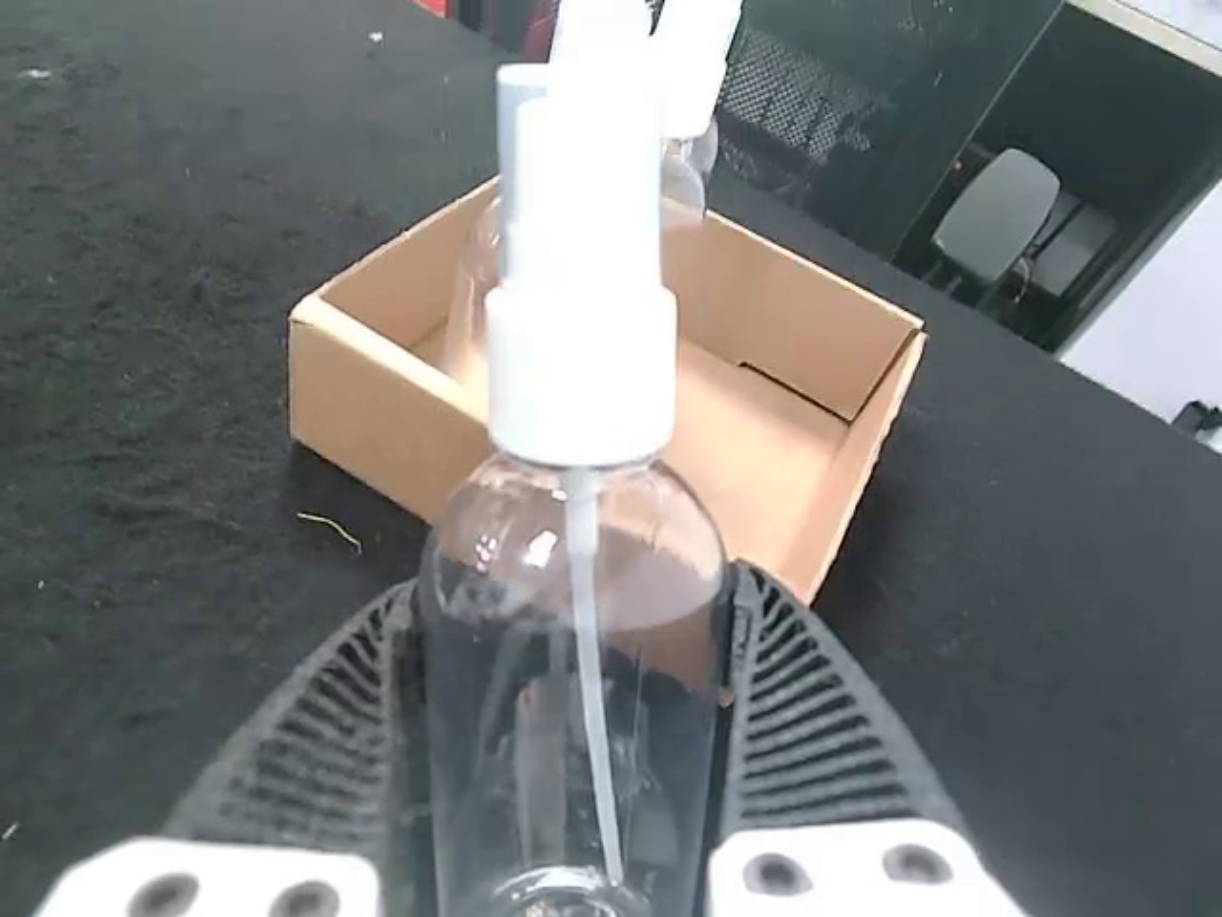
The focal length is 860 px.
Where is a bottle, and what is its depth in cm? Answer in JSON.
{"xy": [575, 606], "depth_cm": 10.3}
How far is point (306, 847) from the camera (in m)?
0.08
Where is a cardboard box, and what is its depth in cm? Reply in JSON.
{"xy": [799, 362], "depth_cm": 32.4}
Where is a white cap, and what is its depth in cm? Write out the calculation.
Location: (583, 339)
Endpoints: (582, 67), (582, 465)
Size in the image = 465 - 67 = 398 px
Real size ≈ 4.3 cm
Distance from the camera = focal length × real size / size in the image = 860 × 4.3 / 398 = 9.3 cm
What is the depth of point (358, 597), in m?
0.23
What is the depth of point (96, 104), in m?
0.34
